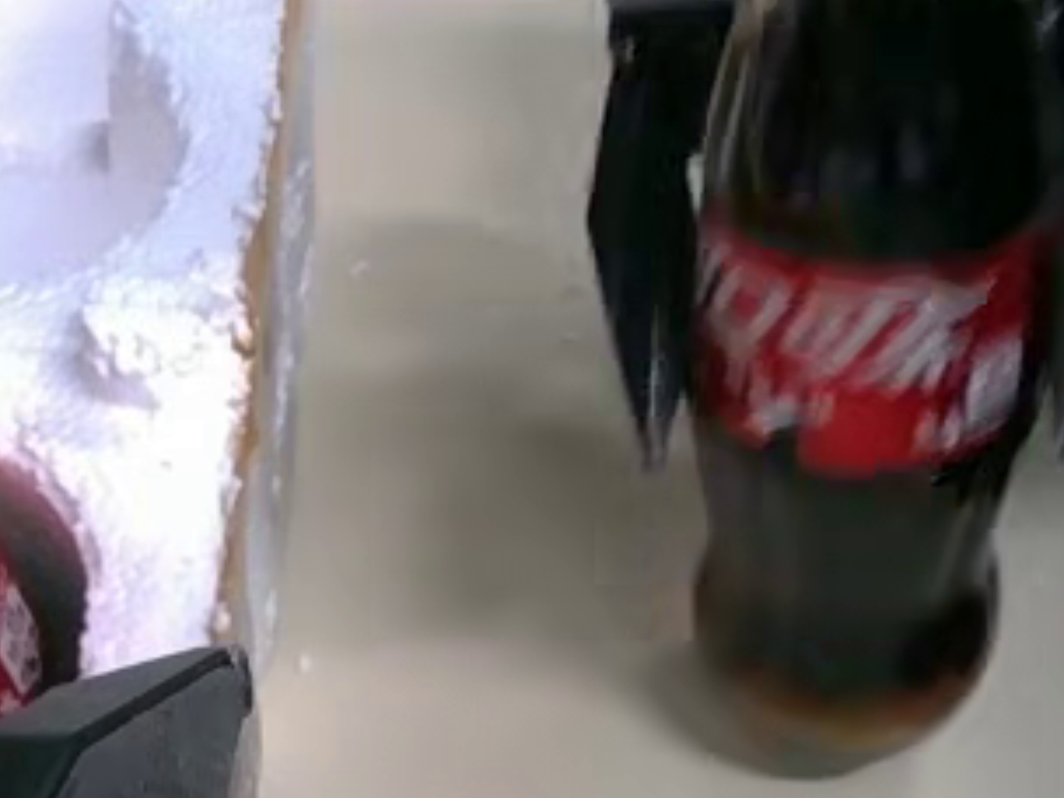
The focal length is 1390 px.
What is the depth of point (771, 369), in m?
0.192
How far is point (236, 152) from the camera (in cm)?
20.7
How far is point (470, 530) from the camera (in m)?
0.287
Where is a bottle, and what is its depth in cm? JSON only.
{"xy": [869, 285], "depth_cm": 18.0}
